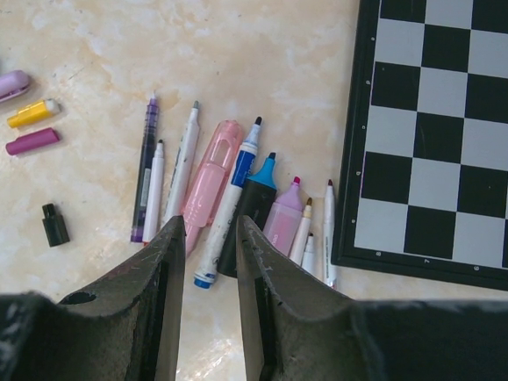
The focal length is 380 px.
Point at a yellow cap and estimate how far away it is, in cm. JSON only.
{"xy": [39, 111], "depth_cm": 30.4}
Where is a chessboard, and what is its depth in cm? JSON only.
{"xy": [465, 205], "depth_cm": 27.8}
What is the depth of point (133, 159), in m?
0.31
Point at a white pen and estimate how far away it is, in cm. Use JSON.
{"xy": [186, 153], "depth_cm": 29.9}
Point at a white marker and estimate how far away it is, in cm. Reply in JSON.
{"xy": [247, 148], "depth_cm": 29.5}
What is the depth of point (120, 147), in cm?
31.2
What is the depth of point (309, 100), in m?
0.31
